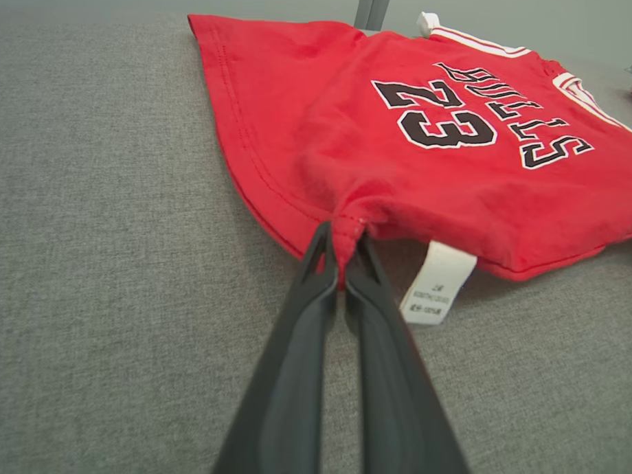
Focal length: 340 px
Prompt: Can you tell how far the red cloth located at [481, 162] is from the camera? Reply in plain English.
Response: The red cloth located at [481, 162] lies at roughly 22.7 centimetres from the camera.

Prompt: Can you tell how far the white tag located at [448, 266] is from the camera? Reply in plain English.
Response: The white tag located at [448, 266] lies at roughly 15.2 centimetres from the camera.

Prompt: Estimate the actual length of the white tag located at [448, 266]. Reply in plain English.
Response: The length of the white tag located at [448, 266] is about 4.0 centimetres.

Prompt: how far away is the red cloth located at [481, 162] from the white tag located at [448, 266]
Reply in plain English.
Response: The real-world distance between the white tag located at [448, 266] and the red cloth located at [481, 162] is approximately 10.8 centimetres.

